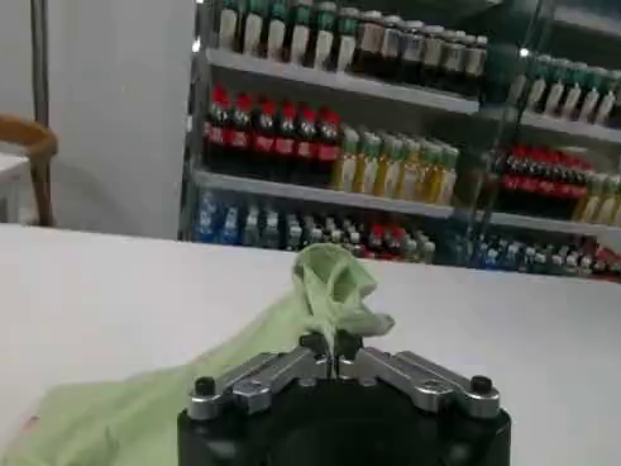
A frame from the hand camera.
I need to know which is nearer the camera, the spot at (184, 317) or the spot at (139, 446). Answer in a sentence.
For the spot at (184, 317) versus the spot at (139, 446), closer to the camera is the spot at (139, 446).
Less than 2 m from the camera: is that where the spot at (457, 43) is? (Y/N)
Y
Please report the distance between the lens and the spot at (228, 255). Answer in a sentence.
Along the camera's viewing axis, the spot at (228, 255) is 0.6 m out.
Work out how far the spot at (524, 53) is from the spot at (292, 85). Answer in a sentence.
The Euclidean distance from the spot at (524, 53) to the spot at (292, 85) measures 0.8 m.
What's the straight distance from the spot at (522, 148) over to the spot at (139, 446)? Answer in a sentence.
The spot at (522, 148) and the spot at (139, 446) are 1.6 m apart.
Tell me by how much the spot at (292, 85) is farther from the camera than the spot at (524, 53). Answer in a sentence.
Compared with the spot at (524, 53), the spot at (292, 85) is farther from the lens by 0.3 m.
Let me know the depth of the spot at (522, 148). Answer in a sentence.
The spot at (522, 148) sits 1.6 m from the camera.
